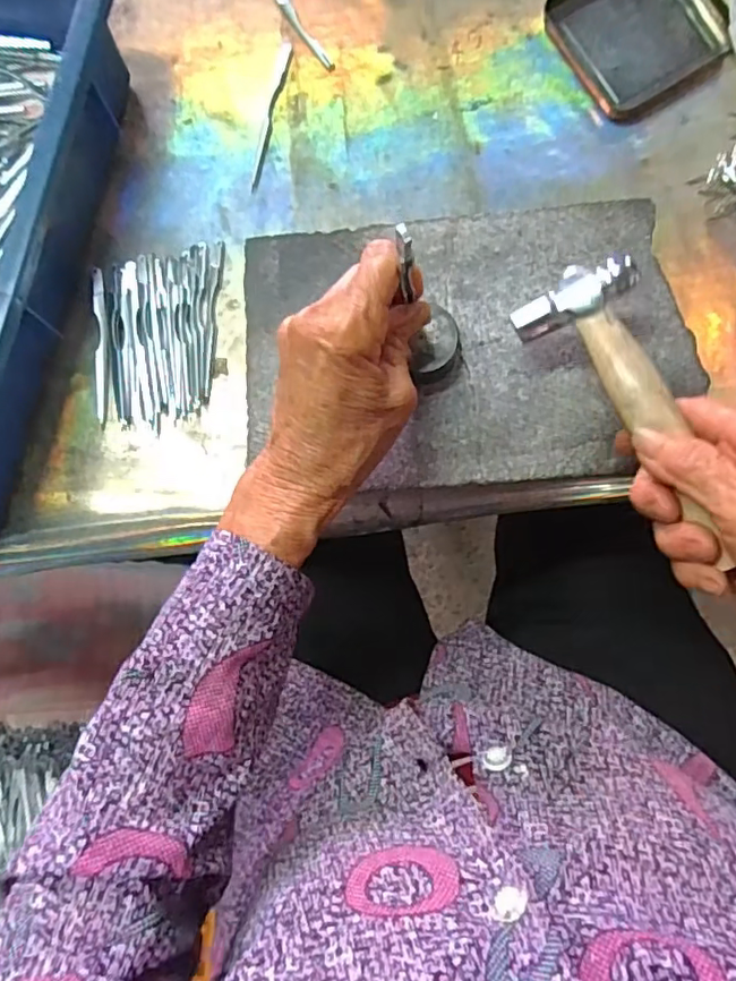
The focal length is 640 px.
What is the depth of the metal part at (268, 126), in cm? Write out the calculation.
Edges: (289, 42), (250, 188)
Real size ≈ 10.2 cm
Apparent size = sqrt((289 - 250)^2 + (188 - 42)^2) = 151 px
Distance = focal length * real size / apparent size = 640 * 10.2 / 151 = 43.2 cm
